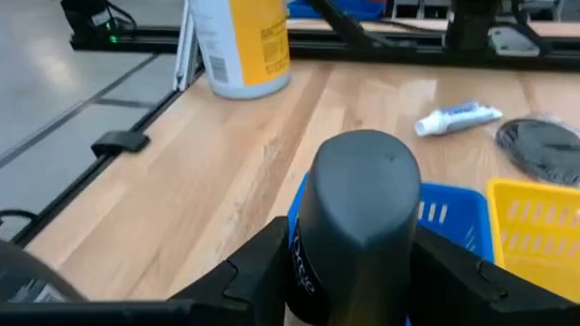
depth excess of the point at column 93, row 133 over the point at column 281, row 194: 171 cm
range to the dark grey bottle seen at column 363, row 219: 7 cm
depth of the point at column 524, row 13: 43 cm
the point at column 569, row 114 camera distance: 35 cm
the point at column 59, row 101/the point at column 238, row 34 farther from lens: The point at column 59, row 101
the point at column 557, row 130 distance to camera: 32 cm
